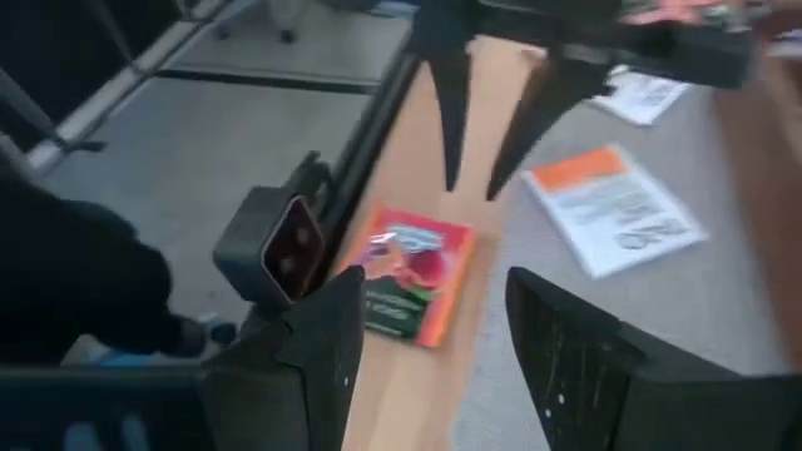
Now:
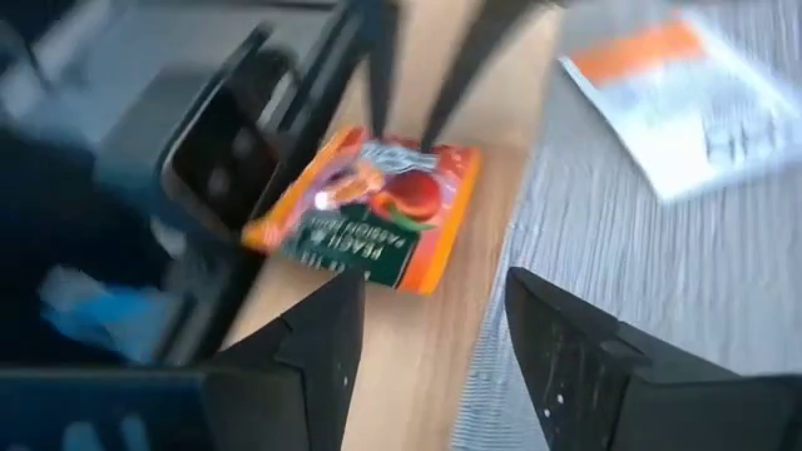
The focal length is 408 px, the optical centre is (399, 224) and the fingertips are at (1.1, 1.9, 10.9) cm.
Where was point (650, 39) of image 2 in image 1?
[586, 161]
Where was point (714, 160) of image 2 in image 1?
[629, 247]
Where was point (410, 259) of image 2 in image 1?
[424, 321]
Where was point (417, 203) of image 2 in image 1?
[429, 277]
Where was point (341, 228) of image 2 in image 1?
[377, 297]
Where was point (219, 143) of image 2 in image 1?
[291, 236]
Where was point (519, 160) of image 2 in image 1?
[493, 245]
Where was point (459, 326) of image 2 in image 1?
[457, 367]
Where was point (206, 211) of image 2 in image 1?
[278, 287]
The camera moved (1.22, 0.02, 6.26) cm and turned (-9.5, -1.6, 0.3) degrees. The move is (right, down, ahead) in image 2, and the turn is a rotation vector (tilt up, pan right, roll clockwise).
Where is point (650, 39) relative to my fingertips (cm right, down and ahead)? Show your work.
In image 1: (586, 161)
Lens distortion: small
With the camera's turn undone = (586, 161) rotated by (9.5, 1.6, -0.3) degrees = (608, 87)
Shift in y = 87 − 39 = 48 px
Pixels from centre = 87 − 224 = -137 px
Depth = (focal length × move down − pixels from centre × move ahead) ÷ shift = (408 × 0.02 − (-137) × 6.26) ÷ 48 = (8.16 − (-857.62)) ÷ 48 = 865.78 ÷ 48 = 18.0 cm
Right of the camera ≈ 11.3 cm
Down from the camera ≈ -8.3 cm
From the fingertips = (right, down, depth) − fingertips = (11.3, -8.3, 18.0) − (1.1, 1.9, 10.9) = (10.2, -10.2, 7.1) cm
Between the fingers? no
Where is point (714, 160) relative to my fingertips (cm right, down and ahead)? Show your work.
In image 1: (629, 247)
Lens distortion: small
With the camera's turn undone = (629, 247) rotated by (9.5, 1.6, -0.3) degrees = (645, 178)
Shift in x = 645 − 714 = -69 px
Pixels from centre = 645 − 399 = 246 px
Depth = (focal length × move right − pixels from centre × move ahead) ÷ shift = (408 × 1.22 − 246 × 6.26) ÷ (-69) = (497.76 − 1539.96) ÷ (-69) = -1042.2 ÷ (-69) = 15.1 cm
Right of the camera ≈ 11.9 cm
Down from the camera ≈ -2.4 cm
From the fingertips = (right, down, depth) − fingertips = (11.9, -2.4, 15.1) − (1.1, 1.9, 10.9) = (10.8, -4.3, 4.2) cm
Between the fingers? no
